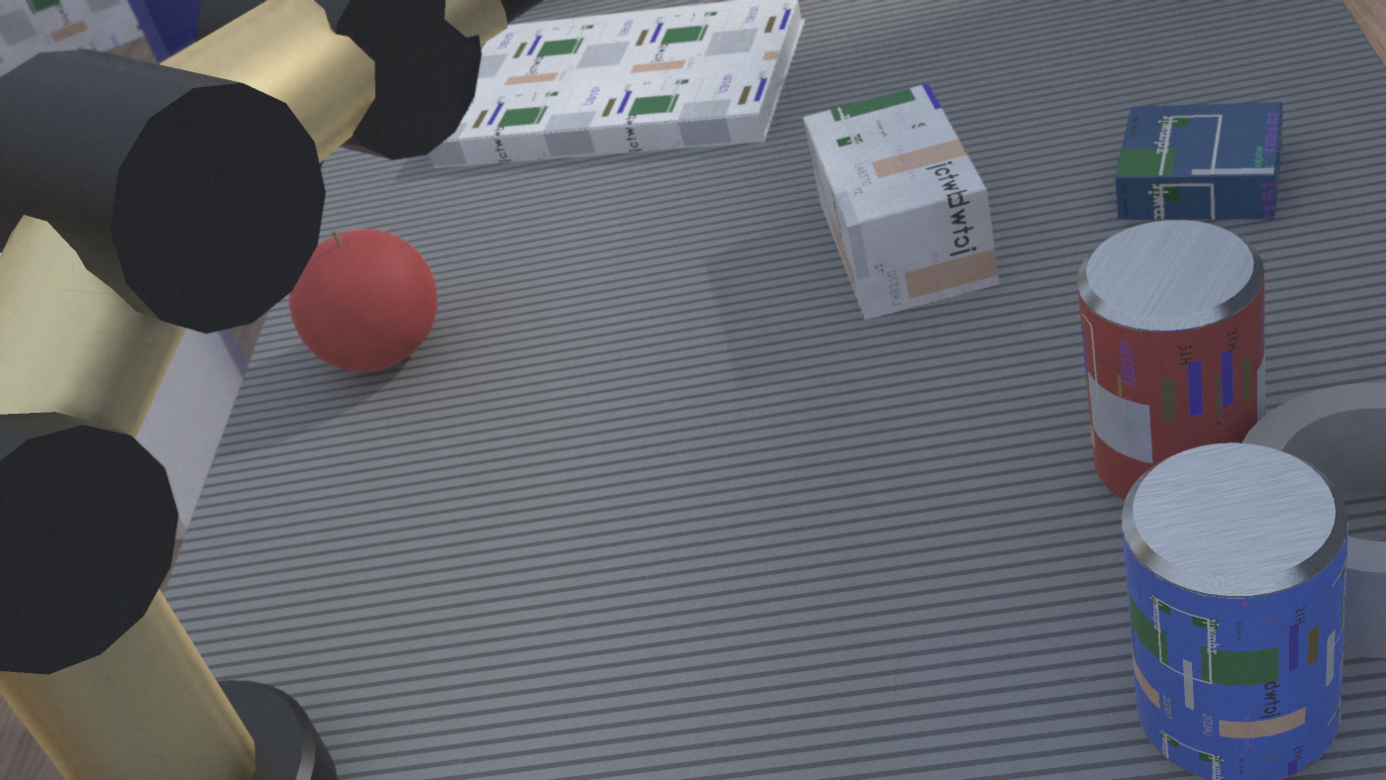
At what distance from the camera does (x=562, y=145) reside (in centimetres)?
106.4

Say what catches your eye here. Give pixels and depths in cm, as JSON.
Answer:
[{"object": "book", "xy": [628, 83], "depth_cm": 108.5}]

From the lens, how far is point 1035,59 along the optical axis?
103.1 cm

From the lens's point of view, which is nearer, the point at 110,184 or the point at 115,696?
the point at 110,184

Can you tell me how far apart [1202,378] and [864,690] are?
18.7 cm

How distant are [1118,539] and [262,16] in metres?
0.42

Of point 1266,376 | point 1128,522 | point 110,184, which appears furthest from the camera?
point 1266,376

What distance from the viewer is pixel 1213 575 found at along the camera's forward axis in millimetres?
534

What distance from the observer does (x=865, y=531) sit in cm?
74.2

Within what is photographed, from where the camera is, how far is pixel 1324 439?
0.67 meters

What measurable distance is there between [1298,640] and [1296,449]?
0.14 m

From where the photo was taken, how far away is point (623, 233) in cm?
98.3

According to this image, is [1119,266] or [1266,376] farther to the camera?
[1266,376]

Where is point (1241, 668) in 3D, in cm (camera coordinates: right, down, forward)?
(18.8, 9.5, 55.3)

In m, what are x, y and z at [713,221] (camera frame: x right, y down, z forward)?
(0.012, -0.101, 0.971)

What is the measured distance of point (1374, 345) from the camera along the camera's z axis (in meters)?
0.76

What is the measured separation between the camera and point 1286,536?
0.54m

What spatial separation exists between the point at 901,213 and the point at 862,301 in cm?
5.5
